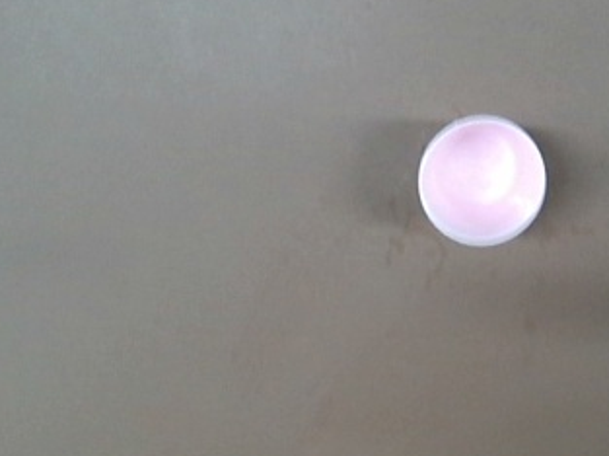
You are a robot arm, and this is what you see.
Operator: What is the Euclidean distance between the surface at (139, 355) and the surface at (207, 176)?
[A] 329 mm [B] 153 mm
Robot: [B] 153 mm
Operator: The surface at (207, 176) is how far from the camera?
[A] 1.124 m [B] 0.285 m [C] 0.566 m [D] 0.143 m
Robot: [C] 0.566 m
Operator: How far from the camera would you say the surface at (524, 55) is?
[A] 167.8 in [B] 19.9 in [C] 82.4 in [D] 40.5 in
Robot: [B] 19.9 in
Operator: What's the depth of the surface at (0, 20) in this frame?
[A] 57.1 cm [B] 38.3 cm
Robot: [A] 57.1 cm
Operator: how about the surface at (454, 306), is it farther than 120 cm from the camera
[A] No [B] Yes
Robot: [A] No
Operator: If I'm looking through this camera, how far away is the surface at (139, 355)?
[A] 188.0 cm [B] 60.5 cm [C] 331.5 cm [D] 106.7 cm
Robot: [B] 60.5 cm
